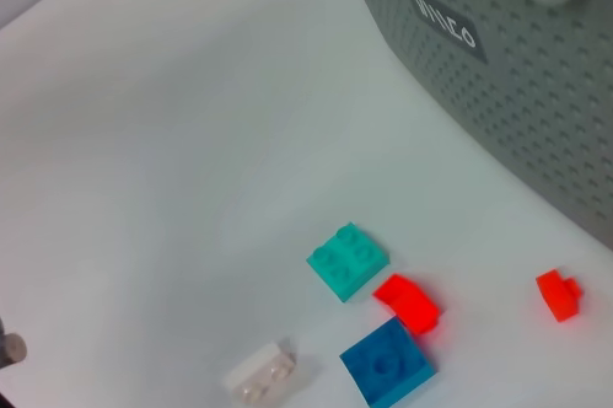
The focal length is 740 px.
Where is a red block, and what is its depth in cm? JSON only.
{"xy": [558, 294], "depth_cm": 31.3}
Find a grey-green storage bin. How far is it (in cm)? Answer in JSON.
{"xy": [596, 73], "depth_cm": 22.3}
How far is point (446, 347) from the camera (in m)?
0.34
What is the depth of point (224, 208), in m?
0.45
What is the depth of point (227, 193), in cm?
45.4
